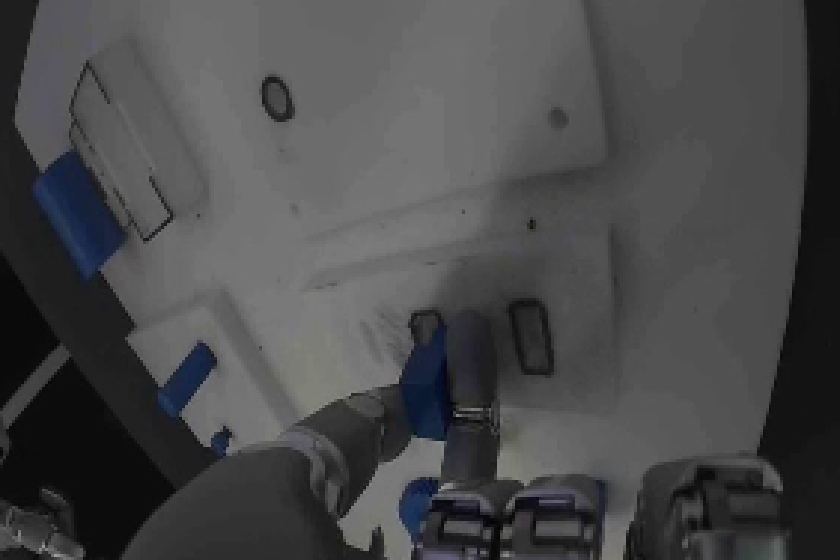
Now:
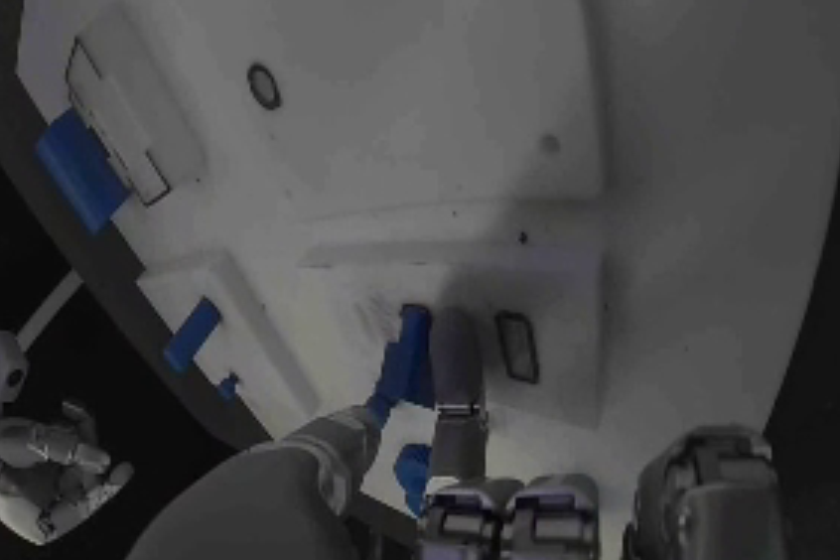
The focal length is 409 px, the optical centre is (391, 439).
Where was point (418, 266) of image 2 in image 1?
[428, 267]
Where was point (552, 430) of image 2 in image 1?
[565, 432]
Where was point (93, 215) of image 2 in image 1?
[87, 259]
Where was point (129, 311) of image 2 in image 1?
[116, 375]
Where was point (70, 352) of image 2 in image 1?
[53, 430]
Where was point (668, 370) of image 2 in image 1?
[678, 339]
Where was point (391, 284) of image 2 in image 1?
[400, 293]
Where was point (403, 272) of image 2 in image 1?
[413, 277]
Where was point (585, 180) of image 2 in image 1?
[591, 149]
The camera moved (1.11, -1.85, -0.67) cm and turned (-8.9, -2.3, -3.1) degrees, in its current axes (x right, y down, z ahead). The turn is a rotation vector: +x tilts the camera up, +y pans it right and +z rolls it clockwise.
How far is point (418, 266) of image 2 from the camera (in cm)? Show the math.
In image 1: (428, 267)
Lens distortion: too large to triangulate
Depth: about 12.2 cm
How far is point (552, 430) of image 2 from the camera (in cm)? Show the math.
In image 1: (565, 432)
Lens distortion: too large to triangulate
Depth: about 15.1 cm
